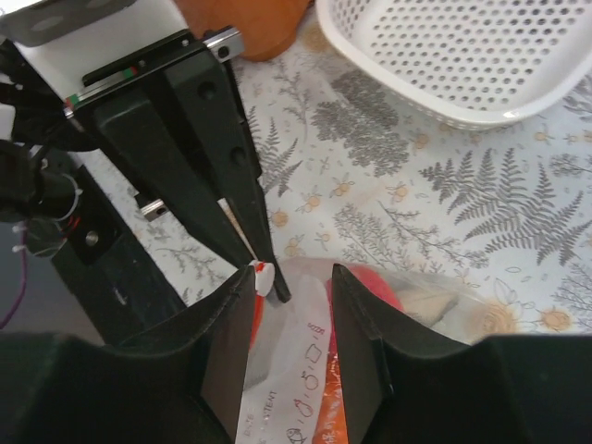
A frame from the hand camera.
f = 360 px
gripper tip distance to the slider at (263,278) (meters)	0.03
